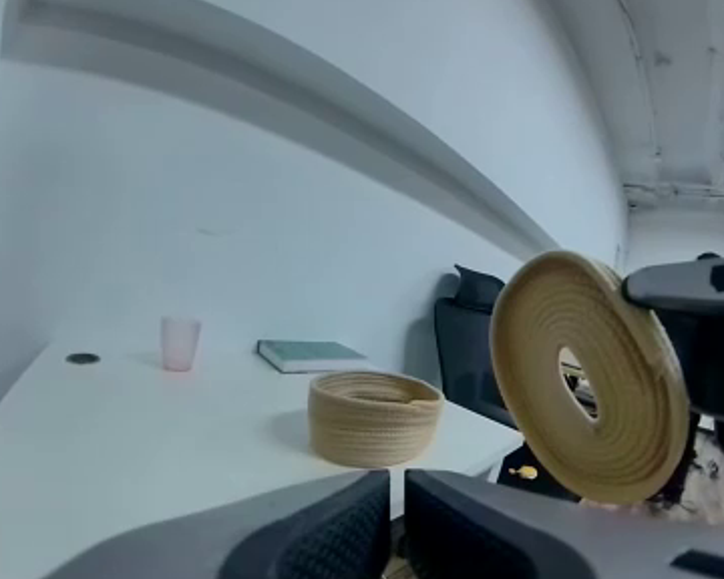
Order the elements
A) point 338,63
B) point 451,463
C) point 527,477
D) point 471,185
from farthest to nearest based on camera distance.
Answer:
point 471,185
point 527,477
point 338,63
point 451,463

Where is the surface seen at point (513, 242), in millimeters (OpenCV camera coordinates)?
(876, -288, 1625)

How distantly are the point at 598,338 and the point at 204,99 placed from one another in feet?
2.866

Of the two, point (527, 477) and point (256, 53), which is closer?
point (256, 53)

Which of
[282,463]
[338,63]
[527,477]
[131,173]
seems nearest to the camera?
[282,463]

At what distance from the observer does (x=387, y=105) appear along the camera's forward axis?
0.787 metres

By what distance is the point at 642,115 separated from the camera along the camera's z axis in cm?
208.5

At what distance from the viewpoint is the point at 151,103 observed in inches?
22.37

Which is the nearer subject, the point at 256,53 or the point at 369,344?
the point at 256,53

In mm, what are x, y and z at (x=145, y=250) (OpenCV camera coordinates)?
(-484, -93, 612)

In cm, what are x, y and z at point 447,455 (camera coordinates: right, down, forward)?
(12.9, 25.6, 41.3)

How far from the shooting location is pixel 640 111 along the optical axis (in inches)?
80.85

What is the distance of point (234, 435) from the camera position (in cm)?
37.9

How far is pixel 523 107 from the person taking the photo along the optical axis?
124.6cm

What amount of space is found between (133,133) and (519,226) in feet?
5.620

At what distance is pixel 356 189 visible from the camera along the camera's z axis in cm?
93.5

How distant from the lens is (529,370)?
268 millimetres

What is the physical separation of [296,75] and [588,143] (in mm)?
2510

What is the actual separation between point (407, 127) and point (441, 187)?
35.9 cm

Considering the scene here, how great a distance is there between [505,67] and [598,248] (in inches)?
89.22

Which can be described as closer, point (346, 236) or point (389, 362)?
point (346, 236)

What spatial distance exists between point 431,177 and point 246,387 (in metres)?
0.984

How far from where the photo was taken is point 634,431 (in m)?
0.161
